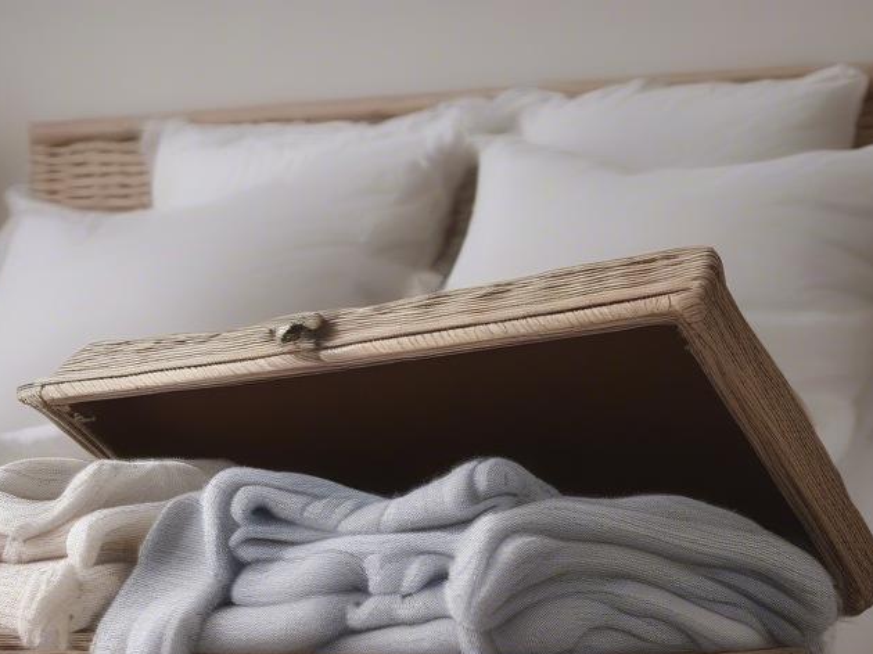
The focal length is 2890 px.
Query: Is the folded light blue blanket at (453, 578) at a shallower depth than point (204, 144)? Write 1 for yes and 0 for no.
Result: 1
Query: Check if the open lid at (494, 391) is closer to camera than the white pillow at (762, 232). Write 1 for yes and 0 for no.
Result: 1
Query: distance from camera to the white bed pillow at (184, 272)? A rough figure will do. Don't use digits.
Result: Three hundred seventy-five centimetres.
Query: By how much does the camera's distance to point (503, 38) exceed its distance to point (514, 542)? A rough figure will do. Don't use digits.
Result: One hundred seventy-seven centimetres.
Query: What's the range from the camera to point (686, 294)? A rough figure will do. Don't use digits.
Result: Two hundred forty-one centimetres.
